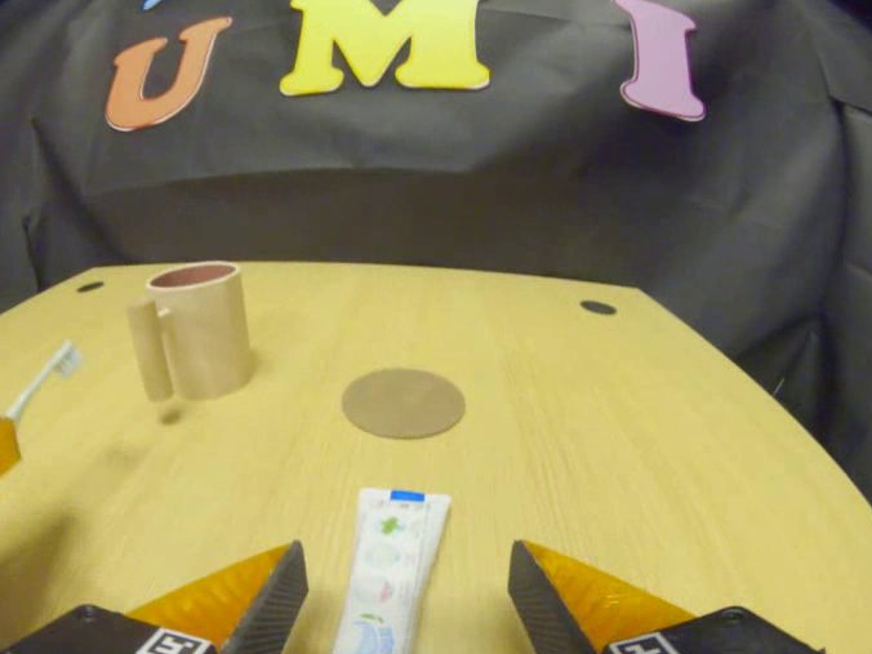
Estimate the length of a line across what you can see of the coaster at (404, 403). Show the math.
True span ≈ 8.5 cm
Edges: (342, 403), (463, 403)
Span in pixels = 463 - 342 = 121 px
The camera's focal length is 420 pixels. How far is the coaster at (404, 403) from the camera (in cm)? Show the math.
Distance = focal length * true span / span in pixels = 420 * 8.5 / 121 = 29.5 cm
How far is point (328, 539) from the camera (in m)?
0.184
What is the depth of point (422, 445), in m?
0.252
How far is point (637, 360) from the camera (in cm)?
37.1
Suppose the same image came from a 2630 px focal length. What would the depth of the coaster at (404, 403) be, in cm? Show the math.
Distance = focal length * true span / span in pixels = 2630 * 8.5 / 121 = 184.8 cm
